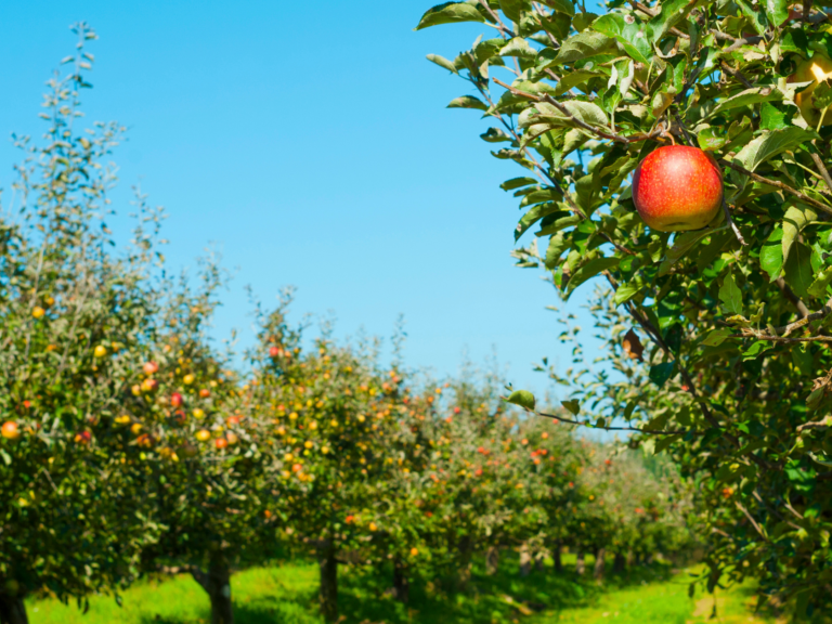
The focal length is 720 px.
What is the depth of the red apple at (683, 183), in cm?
195.0
